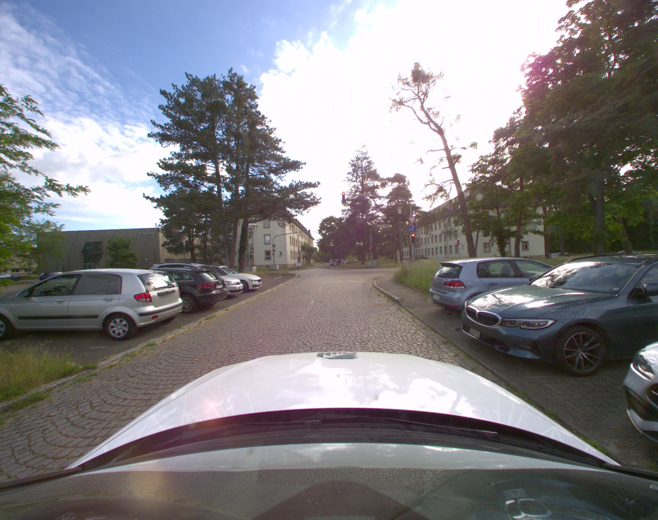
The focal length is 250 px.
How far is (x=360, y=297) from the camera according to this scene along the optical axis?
32.4 ft

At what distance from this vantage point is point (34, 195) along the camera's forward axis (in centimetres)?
679

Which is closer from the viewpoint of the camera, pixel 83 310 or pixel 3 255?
pixel 83 310

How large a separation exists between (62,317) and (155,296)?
5.72 ft

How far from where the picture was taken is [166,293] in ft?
19.4

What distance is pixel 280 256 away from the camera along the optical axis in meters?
45.3

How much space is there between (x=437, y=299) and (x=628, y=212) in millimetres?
21643

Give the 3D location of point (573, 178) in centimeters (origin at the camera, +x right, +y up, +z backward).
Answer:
(661, 218, -678)

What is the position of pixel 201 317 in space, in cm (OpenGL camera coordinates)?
(-402, -177, -748)

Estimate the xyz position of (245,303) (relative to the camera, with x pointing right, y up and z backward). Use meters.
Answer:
(-3.62, -1.82, -10.15)

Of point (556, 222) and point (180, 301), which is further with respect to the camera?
point (556, 222)

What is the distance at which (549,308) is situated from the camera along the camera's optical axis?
3.30 metres

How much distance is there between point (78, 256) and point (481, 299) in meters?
78.1

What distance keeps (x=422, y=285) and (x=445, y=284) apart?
427 centimetres

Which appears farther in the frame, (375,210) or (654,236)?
(654,236)

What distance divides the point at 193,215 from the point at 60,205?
1779 cm

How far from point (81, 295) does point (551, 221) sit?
27949 mm

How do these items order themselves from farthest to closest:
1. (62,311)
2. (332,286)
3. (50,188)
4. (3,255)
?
1. (332,286)
2. (50,188)
3. (3,255)
4. (62,311)

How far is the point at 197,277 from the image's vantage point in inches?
316

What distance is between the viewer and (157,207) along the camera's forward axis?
2170 centimetres

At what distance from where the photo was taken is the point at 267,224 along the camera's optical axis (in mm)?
54556

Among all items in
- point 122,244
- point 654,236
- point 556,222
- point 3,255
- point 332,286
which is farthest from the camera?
point 654,236

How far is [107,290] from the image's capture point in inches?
209
